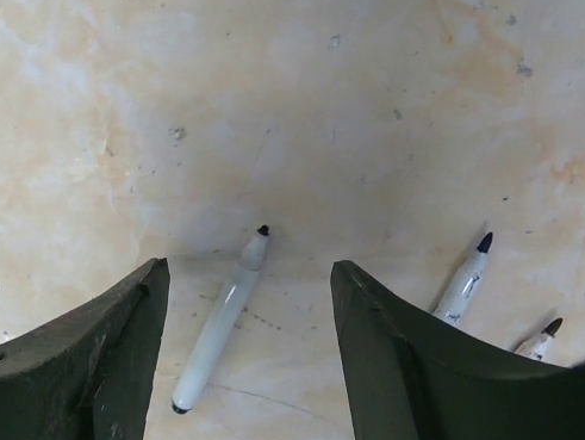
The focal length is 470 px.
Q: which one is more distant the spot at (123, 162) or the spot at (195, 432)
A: spot at (195, 432)
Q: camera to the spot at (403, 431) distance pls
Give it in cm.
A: 8
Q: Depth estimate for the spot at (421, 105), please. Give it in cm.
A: 14
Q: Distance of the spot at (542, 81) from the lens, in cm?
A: 14
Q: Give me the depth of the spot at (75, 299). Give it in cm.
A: 16
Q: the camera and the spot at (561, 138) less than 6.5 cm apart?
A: no
